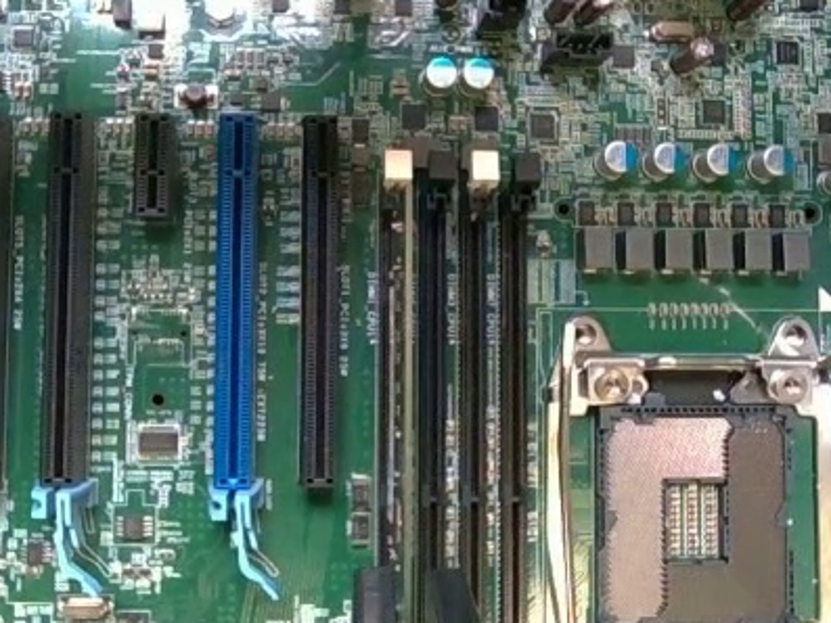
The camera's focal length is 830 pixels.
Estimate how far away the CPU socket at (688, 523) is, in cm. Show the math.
Actual span ≈ 4.9 cm
Endpoints: (599, 523), (783, 523)
Apparent span = 783 - 599 = 184 px
Depth = focal length · actual span / apparent span = 830 · 4.9 / 184 = 22.1 cm
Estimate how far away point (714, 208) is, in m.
0.22
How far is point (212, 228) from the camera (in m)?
0.21
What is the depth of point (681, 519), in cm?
21.0
